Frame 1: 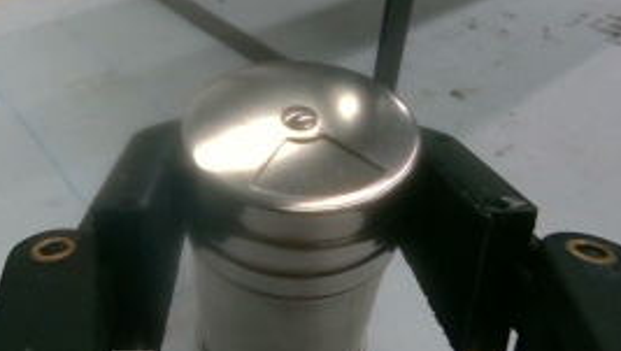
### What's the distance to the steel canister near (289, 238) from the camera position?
Around 67 millimetres.

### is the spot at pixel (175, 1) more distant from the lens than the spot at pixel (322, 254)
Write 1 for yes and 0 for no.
1

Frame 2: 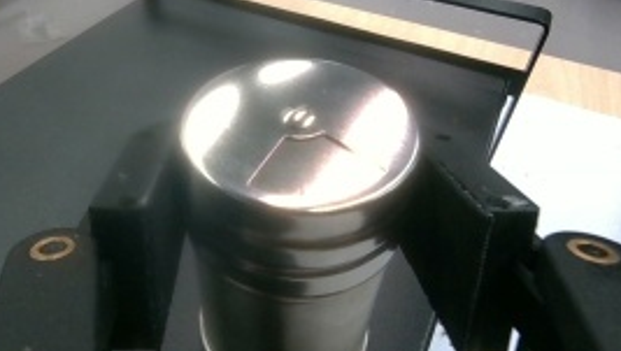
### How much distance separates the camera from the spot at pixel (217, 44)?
Around 247 millimetres.

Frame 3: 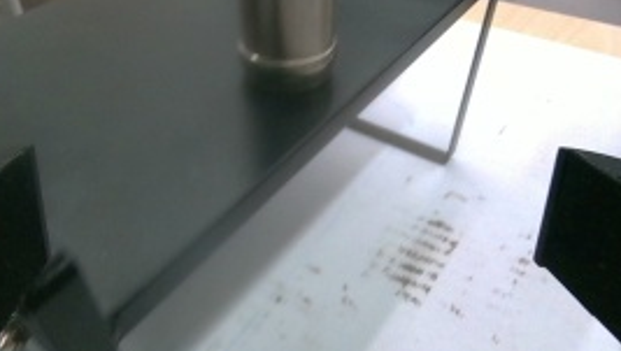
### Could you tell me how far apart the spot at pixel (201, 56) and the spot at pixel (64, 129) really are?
Around 75 millimetres.

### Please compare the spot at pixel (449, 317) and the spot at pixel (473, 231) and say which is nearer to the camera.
The spot at pixel (449, 317).

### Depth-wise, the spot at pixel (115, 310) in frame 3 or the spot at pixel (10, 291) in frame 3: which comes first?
The spot at pixel (10, 291) in frame 3.

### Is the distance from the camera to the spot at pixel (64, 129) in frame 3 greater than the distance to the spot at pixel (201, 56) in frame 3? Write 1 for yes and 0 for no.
0

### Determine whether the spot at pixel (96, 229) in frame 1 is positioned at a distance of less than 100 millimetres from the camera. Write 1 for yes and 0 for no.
1

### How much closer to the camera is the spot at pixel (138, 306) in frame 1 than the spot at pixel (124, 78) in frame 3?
147 millimetres.

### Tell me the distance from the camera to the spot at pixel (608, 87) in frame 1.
Around 266 millimetres.

